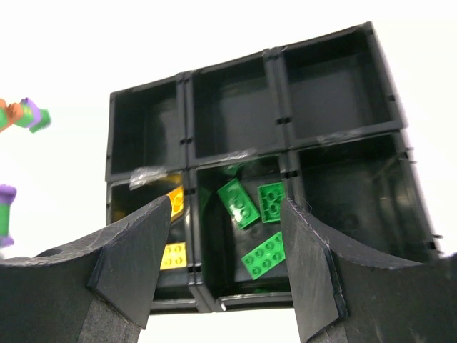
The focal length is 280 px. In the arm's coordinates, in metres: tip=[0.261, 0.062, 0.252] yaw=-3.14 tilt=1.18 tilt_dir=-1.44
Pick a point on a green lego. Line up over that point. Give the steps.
Green lego: pixel (272, 192)
Spot straight below the gripper: (287, 231)
Gap right in the image ≈ -0.013 m
Gap up in the image ≈ 0.048 m
Image right, in the arm's axes = (cos(yaw), sin(yaw)) = (cos(-3.14), sin(-3.14)) = (-1.000, -0.002)
Image up, in the arm's axes = (-sin(yaw), cos(yaw)) = (0.002, -1.000)
Move = gap right × image right + gap up × image up = -0.013 × (-1.000, -0.002) + 0.048 × (0.002, -1.000) = (0.013, -0.048) m
Goal = tip + move = (0.261, 0.062) + (0.013, -0.048) = (0.274, 0.014) m
Length of the move = √(0.013² + (-0.048)²) = 0.050 m
Already lined up (within 0.02 m)? 0.050 ≥ 0.02, so no
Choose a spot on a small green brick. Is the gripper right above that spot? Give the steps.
Small green brick: pixel (238, 204)
Spot straight below the gripper: (287, 231)
Gap right in the image ≈ -0.061 m
Gap up in the image ≈ 0.037 m
Image right, in the arm's axes = (cos(yaw), sin(yaw)) = (cos(-3.14), sin(-3.14)) = (-1.000, -0.002)
Image up, in the arm's axes = (-sin(yaw), cos(yaw)) = (0.002, -1.000)
Move = gap right × image right + gap up × image up = -0.061 × (-1.000, -0.002) + 0.037 × (0.002, -1.000) = (0.061, -0.037) m
Goal = tip + move = (0.261, 0.062) + (0.061, -0.037) = (0.322, 0.025) m
Length of the move = √(0.061² + (-0.037)²) = 0.071 m
Lined up (within 0.02 m)? 0.071 ≥ 0.02, so no
